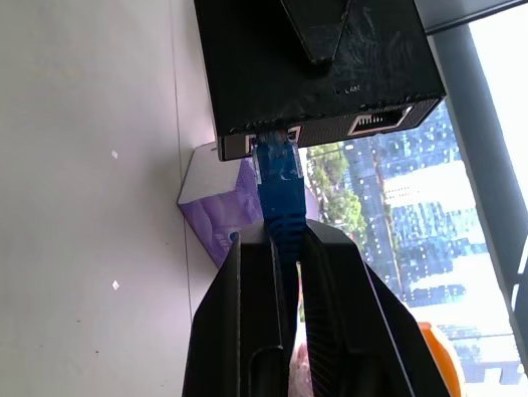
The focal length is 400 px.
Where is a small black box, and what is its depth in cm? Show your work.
Pixel: (378, 84)
Endpoints: (206, 72), (425, 34)
Size in pixels = √((425 − 206)² + (72 − 34)²) = 222 px
True size ≈ 5.6 cm
Depth = focal length × true size ÷ size in pixels = 400 × 5.6 ÷ 222 = 10.1 cm
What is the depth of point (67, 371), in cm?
21.8
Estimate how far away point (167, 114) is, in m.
0.382
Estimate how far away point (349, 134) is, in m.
0.105
